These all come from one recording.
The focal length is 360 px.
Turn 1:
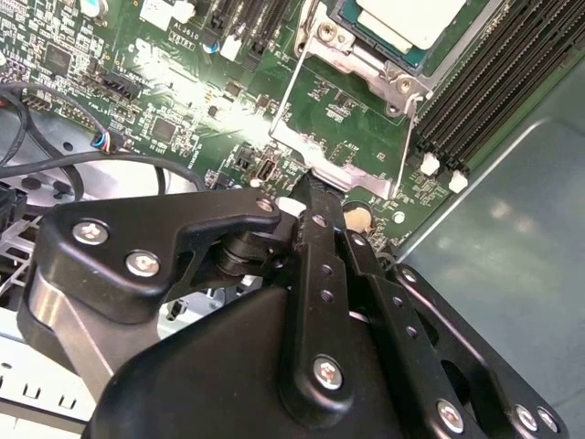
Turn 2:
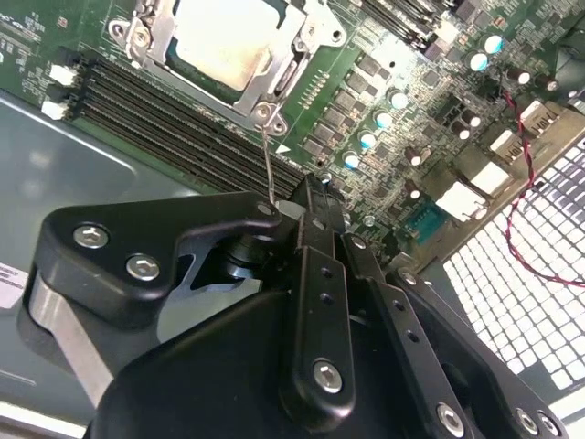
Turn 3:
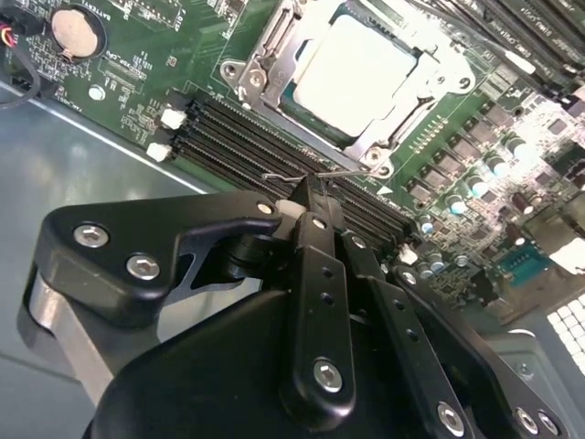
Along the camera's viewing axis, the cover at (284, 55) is 159 mm out.
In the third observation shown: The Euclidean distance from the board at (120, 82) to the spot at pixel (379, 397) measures 178 mm.
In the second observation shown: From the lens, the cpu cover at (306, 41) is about 177 mm away.
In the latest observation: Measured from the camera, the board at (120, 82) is 177 mm away.
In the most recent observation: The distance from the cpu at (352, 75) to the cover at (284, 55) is 31 mm.
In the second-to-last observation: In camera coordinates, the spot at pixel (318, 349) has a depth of 66 mm.
